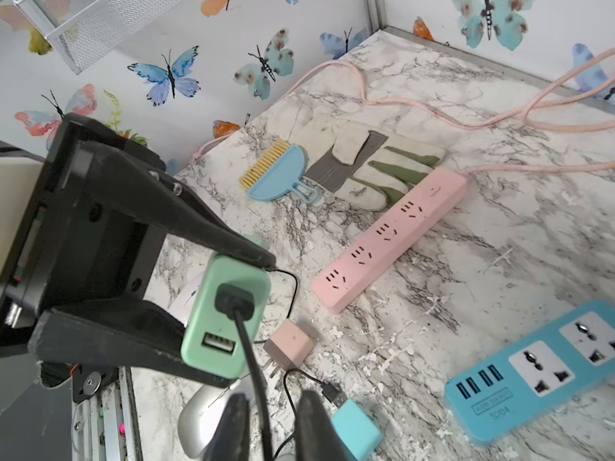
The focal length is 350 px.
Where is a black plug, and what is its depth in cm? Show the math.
Position in the image: (234, 302)
Edges: (216, 295), (254, 311)
Apparent size = sqrt((254 - 216)^2 + (311 - 295)^2) = 41 px
Physical size ≈ 1.5 cm
Distance from the camera = focal length * physical size / apparent size = 350 * 1.5 / 41 = 12.8 cm
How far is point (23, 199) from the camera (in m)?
0.134
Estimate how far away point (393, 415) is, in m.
0.341
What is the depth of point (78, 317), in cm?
12.8
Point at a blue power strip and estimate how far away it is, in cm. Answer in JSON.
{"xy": [592, 342], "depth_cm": 28.9}
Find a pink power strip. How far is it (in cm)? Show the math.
Position in the image: (433, 197)
Edges: (321, 301), (458, 173)
Apparent size = sqrt((458 - 321)^2 + (301 - 173)^2) = 187 px
Physical size ≈ 22.7 cm
Distance from the camera = focal length * physical size / apparent size = 350 * 22.7 / 187 = 42.5 cm
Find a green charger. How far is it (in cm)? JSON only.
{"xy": [210, 346], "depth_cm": 12.5}
